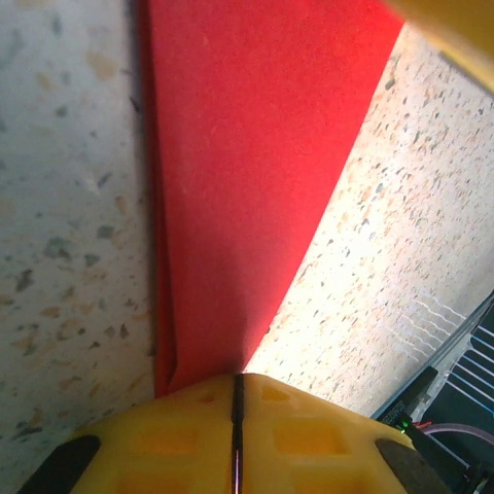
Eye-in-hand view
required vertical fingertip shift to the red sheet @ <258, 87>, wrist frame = Up by 6.7 centimeters
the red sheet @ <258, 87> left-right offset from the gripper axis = Right by 0.3 centimeters
